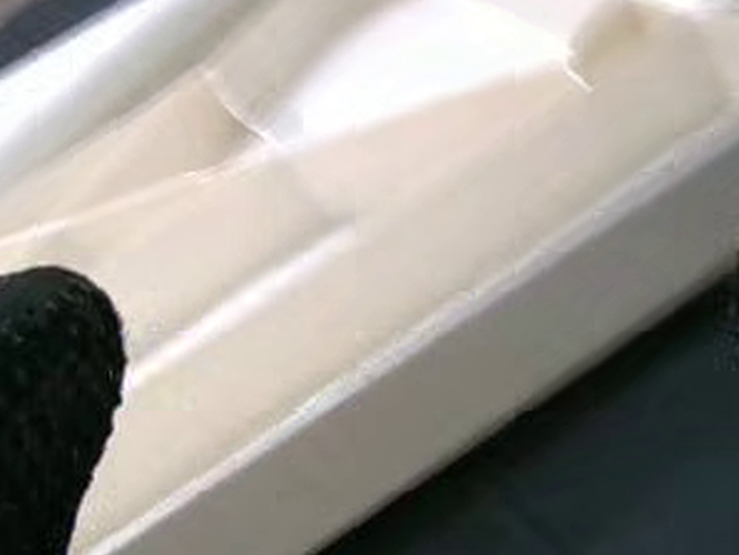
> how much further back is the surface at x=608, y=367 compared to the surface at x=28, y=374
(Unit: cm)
Approximately 13.3 centimeters
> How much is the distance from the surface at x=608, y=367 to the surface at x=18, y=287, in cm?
Approximately 14.8 centimeters
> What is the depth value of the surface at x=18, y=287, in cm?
Approximately 9.0 centimeters
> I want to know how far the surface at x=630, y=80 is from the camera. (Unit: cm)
Approximately 23.3 centimeters
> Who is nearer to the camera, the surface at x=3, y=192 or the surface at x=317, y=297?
The surface at x=317, y=297
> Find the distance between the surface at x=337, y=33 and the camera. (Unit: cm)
Approximately 38.8 centimeters
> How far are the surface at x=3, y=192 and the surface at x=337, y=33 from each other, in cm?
Approximately 14.2 centimeters
